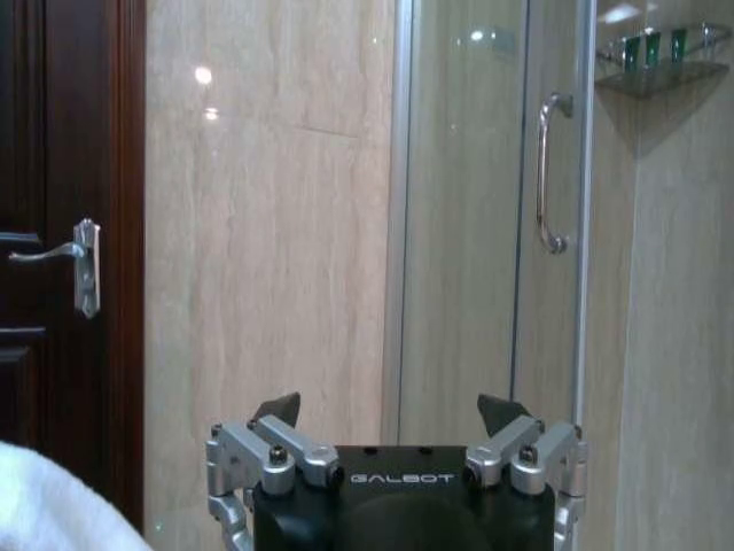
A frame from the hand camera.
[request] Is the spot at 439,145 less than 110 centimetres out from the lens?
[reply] yes
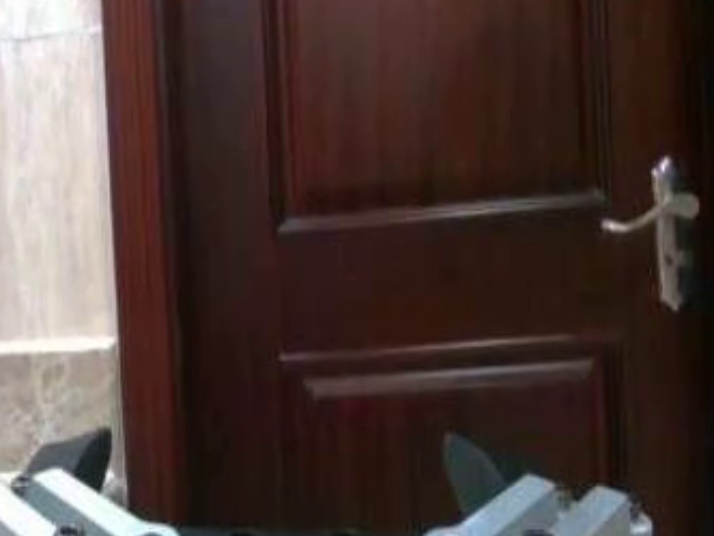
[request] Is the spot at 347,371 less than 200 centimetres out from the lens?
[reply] yes
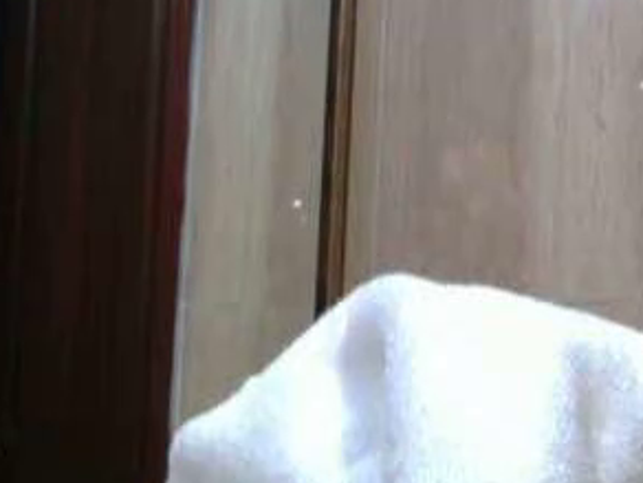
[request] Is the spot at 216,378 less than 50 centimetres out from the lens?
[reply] no
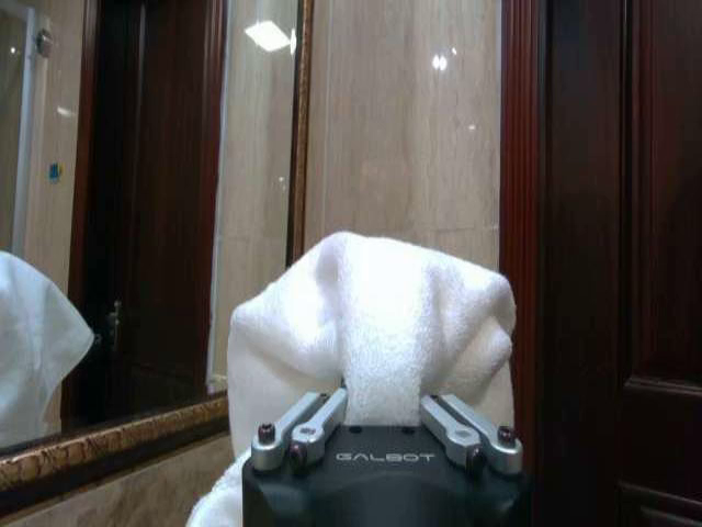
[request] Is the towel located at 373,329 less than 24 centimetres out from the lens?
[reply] yes
